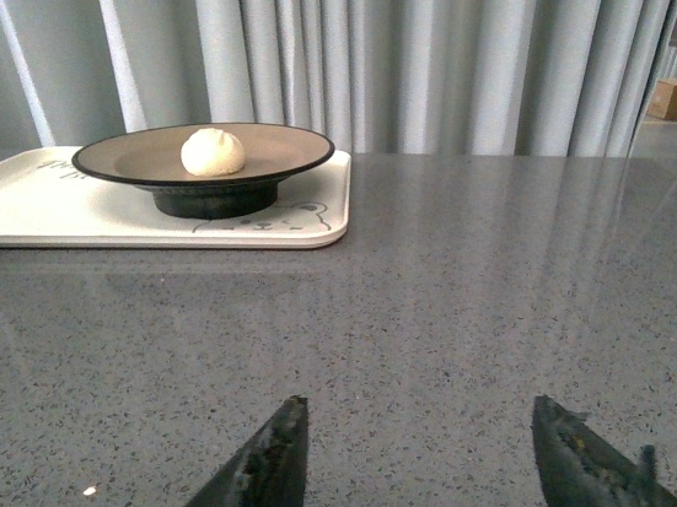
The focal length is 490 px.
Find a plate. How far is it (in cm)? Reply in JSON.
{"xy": [143, 158], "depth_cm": 46.2}
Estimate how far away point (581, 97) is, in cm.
62.7
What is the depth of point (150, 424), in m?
0.218
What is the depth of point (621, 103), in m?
0.621
